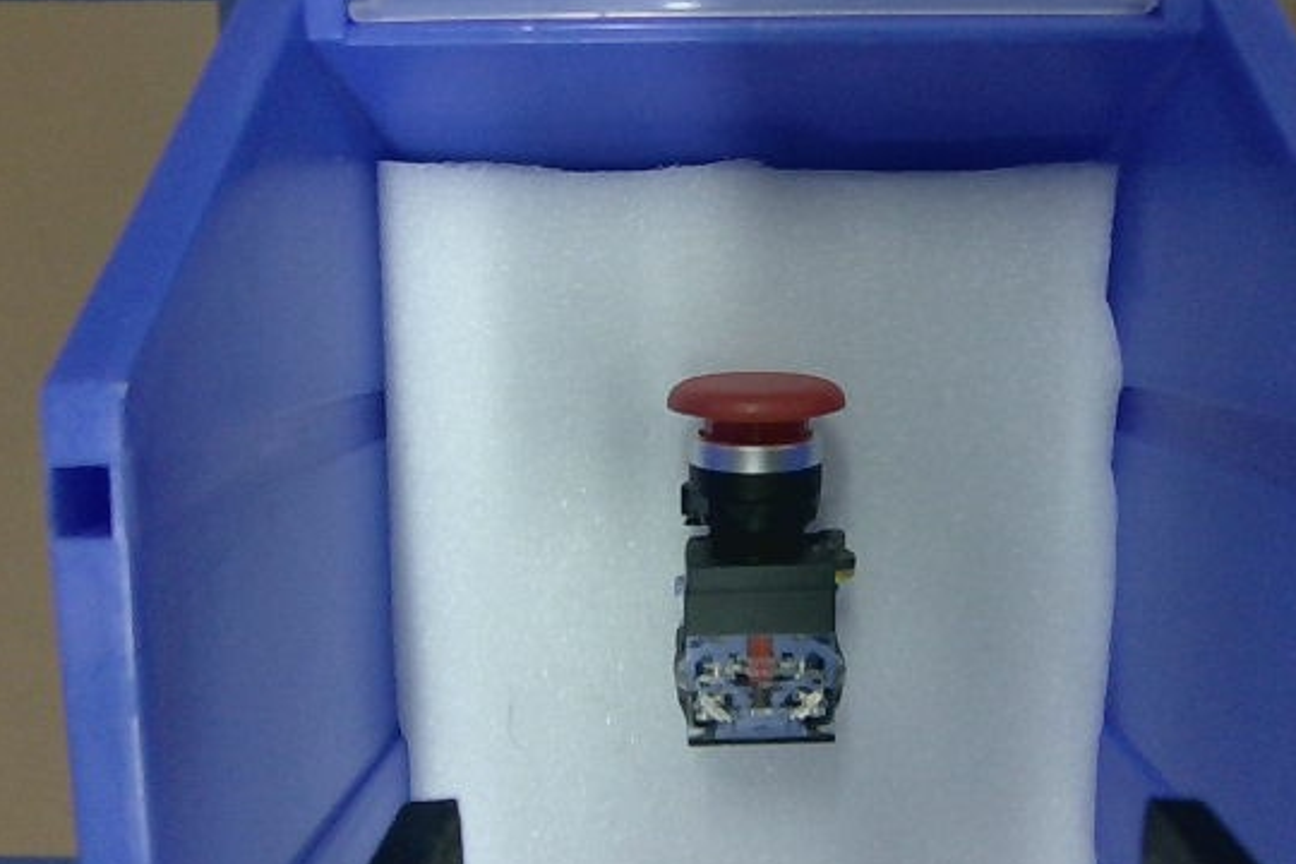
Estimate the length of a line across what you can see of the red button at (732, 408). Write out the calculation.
Actual size ~ 3.6 cm
Opposite edges: (670, 408), (841, 408)
Size in the image = 841 - 670 = 171 px
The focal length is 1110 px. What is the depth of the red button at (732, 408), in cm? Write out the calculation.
Depth = focal length * actual size / size in the image = 1110 * 3.6 / 171 = 23.4 cm
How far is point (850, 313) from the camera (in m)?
0.260
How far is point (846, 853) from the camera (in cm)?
27.6
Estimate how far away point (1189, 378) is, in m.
0.224
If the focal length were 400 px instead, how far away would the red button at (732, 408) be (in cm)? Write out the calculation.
Depth = focal length * actual size / size in the image = 400 * 3.6 / 171 = 8.4 cm
